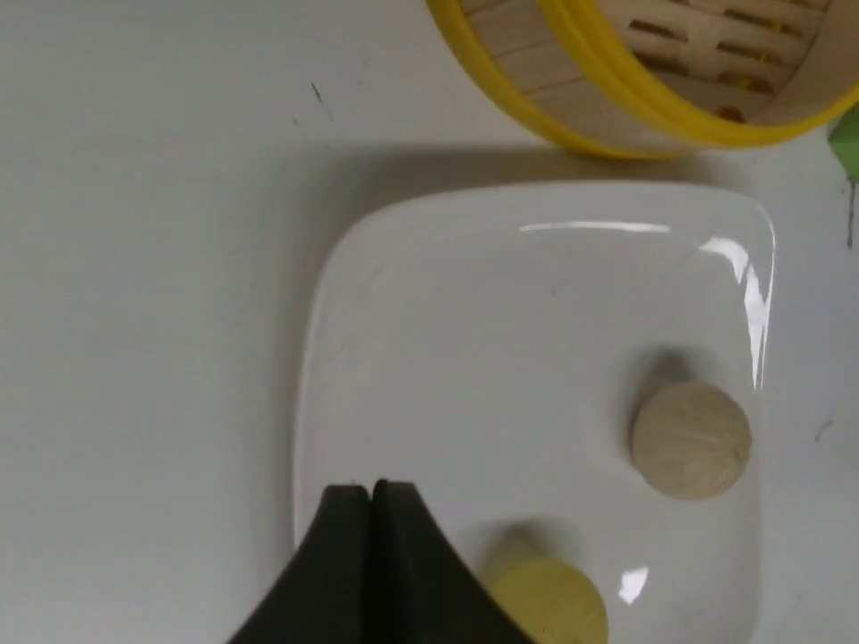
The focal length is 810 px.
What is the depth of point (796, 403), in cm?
41.7
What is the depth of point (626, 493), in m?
0.363
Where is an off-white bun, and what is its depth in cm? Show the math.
Pixel: (692, 426)
Endpoints: (691, 383), (691, 499)
Size in the image = 499 - 383 = 116 px
Real size ≈ 4.9 cm
Depth = focal length · real size / size in the image = 810 · 4.9 / 116 = 34.2 cm
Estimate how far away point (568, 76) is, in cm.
27.9
